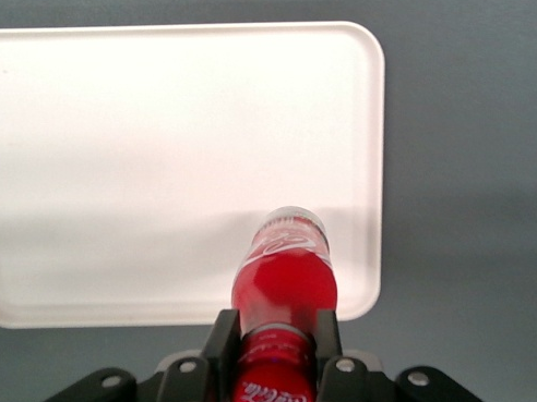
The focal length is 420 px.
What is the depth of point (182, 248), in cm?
38.8
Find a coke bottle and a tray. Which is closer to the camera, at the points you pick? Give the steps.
Coke bottle: pixel (285, 280), depth ~ 18.1 cm
Tray: pixel (120, 158), depth ~ 36.8 cm
Compare the depths: 18.1 < 36.8
Answer: coke bottle
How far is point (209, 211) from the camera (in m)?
0.381
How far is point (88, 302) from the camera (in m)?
0.396
